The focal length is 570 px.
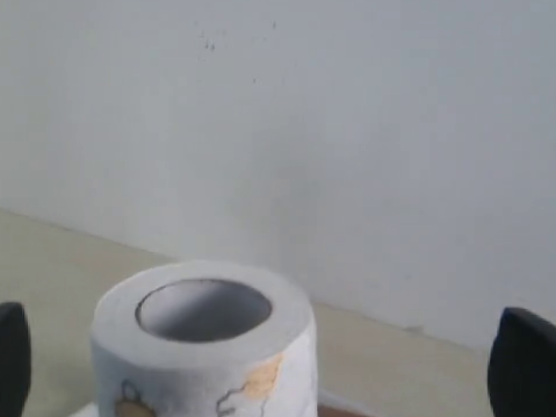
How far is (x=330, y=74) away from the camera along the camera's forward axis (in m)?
0.643

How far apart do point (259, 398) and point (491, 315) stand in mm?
495

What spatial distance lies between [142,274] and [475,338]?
1.610 ft

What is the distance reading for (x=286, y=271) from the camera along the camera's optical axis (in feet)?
2.463

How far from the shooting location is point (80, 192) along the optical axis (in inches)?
37.13

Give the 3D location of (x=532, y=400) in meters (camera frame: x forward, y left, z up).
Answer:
(0.107, -0.046, -0.035)

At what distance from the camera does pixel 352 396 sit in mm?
552

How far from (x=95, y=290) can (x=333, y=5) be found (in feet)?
1.526

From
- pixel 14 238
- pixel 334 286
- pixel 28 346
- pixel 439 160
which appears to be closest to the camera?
pixel 28 346

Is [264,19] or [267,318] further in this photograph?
[264,19]

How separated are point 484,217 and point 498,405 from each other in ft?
1.644

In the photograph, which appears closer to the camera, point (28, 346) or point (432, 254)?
point (28, 346)

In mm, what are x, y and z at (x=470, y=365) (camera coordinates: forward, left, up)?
(610, -201, -163)

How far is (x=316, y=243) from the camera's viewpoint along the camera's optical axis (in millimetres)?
713

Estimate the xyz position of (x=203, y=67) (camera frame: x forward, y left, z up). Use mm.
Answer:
(737, 96, 182)

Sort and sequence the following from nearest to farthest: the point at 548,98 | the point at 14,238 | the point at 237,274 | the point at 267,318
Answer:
the point at 267,318
the point at 237,274
the point at 548,98
the point at 14,238

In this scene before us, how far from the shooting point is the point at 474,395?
1.832ft

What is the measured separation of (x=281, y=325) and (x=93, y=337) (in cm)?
6.3

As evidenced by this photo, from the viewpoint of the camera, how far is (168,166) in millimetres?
815

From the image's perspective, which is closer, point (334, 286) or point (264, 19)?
point (264, 19)

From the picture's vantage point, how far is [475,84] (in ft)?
1.846

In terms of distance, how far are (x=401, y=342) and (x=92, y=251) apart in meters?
0.494

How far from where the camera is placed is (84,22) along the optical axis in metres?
0.833
